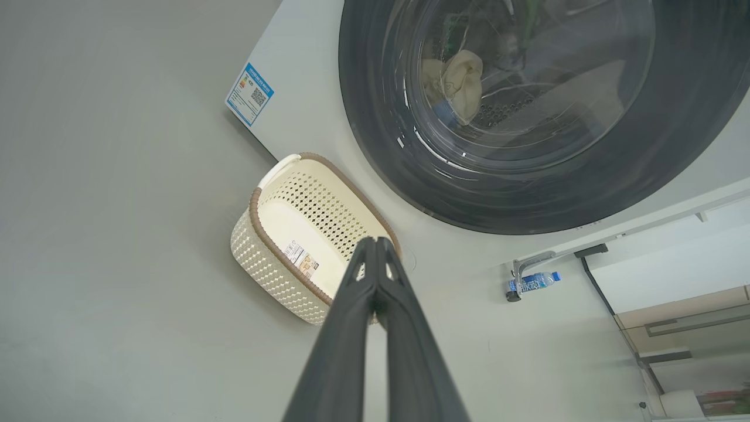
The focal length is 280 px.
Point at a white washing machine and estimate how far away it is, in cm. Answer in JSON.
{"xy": [532, 123], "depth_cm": 44.4}
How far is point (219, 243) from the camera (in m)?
0.468
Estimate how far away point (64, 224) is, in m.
0.339
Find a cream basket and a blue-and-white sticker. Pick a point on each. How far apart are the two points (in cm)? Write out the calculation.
Cream basket: at (308, 217), depth ≈ 60.6 cm
Blue-and-white sticker: at (251, 94), depth ≈ 53.4 cm
Offset across the image ≈ 25.5 cm
Depth offset = 60.6 - 53.4 = 7.2 cm
Straight-line distance = √(offset across the image² + depth offset²) = √(25.5² + 7.2²) = 26.5 cm
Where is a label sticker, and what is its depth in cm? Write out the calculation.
Position in the image: (306, 259)
Edges: (288, 245), (314, 271)
Apparent size = √((314 - 288)² + (271 - 245)²) = 37 px
Actual size ≈ 7.3 cm
Depth = focal length · actual size / apparent size = 280 · 7.3 / 37 = 55.2 cm
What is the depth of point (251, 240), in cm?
40.2
